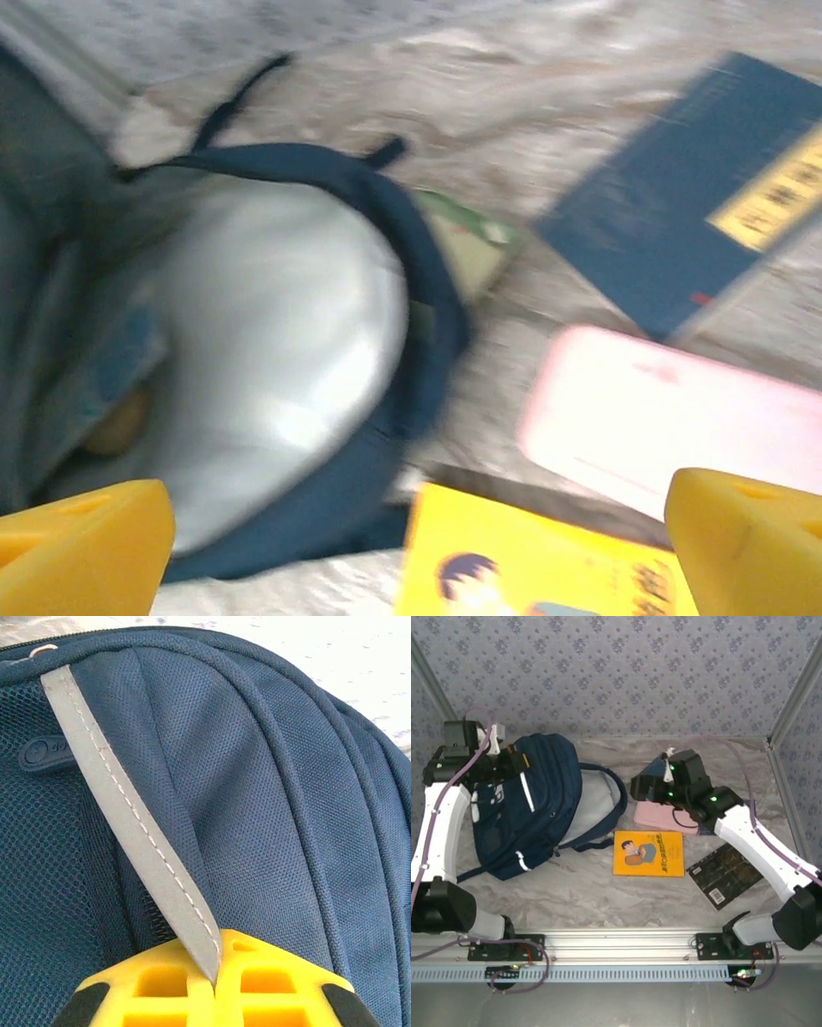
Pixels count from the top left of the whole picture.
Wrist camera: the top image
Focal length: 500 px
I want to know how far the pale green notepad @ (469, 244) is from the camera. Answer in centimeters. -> About 38.6 cm.
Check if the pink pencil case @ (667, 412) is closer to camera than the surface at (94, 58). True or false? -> True.
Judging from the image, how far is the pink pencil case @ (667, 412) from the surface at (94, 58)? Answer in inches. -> About 31.5 in.
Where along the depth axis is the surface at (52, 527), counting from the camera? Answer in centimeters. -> About 7.3 cm.
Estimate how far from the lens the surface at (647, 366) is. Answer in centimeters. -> About 28.0 cm.
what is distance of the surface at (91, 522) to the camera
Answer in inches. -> About 2.9 in.
